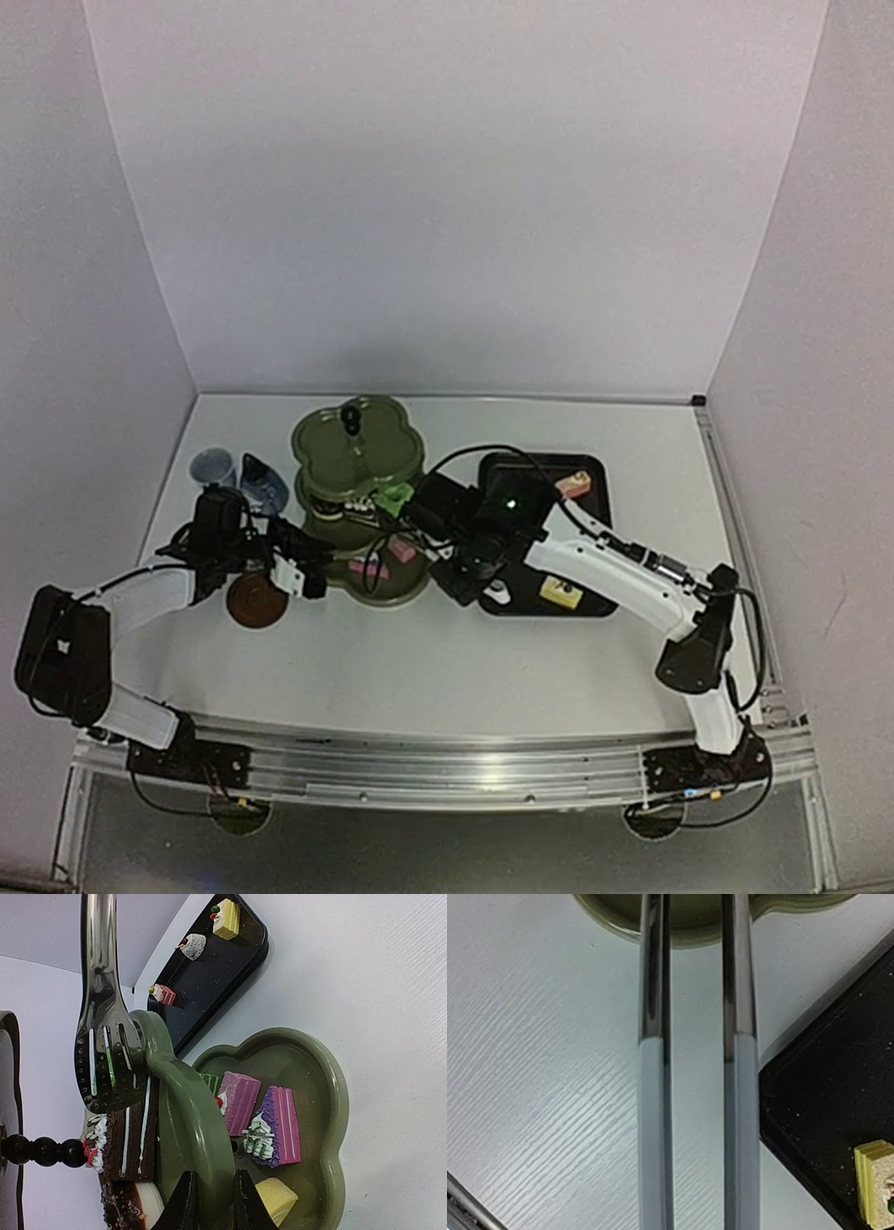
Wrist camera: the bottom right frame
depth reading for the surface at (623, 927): 26.6 cm.
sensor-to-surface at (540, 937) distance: 27.4 cm.
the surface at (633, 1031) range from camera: 28.6 cm.
